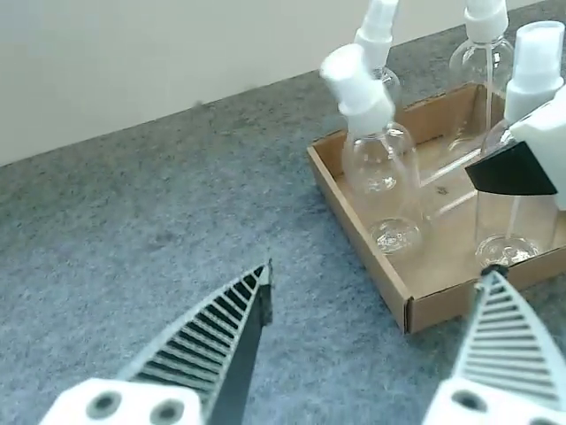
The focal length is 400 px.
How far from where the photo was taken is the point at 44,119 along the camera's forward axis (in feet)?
1.46

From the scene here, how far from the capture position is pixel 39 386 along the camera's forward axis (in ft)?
0.86

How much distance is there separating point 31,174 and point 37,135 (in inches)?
1.89

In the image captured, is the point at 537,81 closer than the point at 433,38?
Yes

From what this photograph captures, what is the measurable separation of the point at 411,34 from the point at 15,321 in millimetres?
480

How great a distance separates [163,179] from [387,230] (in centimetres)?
22.7

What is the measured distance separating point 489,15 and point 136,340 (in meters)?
0.30

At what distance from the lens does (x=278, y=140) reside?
0.39m

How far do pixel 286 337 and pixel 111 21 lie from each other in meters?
0.35

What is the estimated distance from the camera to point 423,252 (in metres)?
0.27

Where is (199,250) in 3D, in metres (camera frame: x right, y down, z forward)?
(-0.065, 0.029, 0.314)

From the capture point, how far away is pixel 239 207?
1.104 ft

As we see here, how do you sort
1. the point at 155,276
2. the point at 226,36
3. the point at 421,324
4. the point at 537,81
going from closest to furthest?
1. the point at 537,81
2. the point at 421,324
3. the point at 155,276
4. the point at 226,36

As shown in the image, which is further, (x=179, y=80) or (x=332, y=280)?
(x=179, y=80)

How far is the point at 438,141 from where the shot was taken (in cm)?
33.6

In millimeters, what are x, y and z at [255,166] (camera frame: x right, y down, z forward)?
(-25, -42, 370)

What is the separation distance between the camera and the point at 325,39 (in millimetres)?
446

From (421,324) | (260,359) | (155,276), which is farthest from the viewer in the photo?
(155,276)

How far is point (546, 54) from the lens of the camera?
0.566 feet

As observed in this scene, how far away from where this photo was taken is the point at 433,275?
25.5cm

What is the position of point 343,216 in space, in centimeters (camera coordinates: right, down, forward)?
(4.1, 0.3, 26.7)

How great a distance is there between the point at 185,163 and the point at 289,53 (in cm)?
17.5
